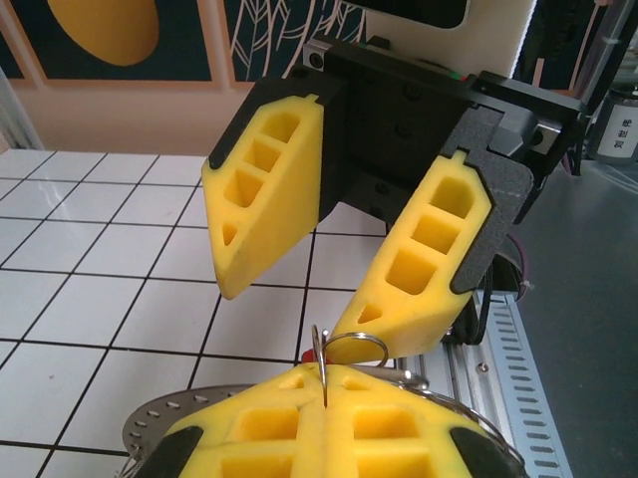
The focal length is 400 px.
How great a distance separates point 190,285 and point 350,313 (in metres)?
0.410

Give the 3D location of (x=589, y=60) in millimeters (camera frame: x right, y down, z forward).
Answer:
(408, -271, 584)

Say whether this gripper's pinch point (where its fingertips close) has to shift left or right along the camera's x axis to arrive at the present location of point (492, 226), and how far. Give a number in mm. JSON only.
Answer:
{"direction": "right", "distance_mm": 44}

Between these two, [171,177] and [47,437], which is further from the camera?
[171,177]

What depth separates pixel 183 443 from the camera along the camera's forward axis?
2.37 inches

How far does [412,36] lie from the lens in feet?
0.434

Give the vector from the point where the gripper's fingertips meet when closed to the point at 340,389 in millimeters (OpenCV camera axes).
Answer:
(3, -5, -16)

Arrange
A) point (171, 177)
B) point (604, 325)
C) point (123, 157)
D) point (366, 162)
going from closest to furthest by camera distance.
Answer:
point (366, 162)
point (604, 325)
point (171, 177)
point (123, 157)

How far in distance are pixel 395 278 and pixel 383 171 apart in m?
0.059

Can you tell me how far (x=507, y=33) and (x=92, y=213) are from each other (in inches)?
24.10

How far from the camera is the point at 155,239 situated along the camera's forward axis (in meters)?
0.539

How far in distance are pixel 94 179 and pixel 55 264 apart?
7.87 inches

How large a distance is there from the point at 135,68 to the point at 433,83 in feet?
2.308

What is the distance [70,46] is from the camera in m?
0.664

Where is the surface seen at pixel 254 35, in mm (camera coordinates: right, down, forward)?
(-100, -329, 625)

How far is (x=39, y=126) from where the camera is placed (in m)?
0.773

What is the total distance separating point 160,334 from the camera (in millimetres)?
425

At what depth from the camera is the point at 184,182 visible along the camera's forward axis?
2.102 ft

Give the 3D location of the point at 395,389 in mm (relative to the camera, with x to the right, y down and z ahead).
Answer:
(15, 29, 77)

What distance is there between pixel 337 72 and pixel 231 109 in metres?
0.624

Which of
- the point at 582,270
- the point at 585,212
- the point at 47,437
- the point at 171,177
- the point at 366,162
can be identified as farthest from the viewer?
the point at 171,177

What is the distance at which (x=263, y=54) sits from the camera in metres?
0.643

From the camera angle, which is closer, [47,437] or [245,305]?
[47,437]

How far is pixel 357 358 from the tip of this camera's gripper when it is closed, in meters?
0.015

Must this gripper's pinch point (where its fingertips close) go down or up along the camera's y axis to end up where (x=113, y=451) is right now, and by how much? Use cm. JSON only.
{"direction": "down", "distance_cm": 14.7}

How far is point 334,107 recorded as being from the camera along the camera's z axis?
0.130 metres

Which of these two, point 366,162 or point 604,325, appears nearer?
point 366,162
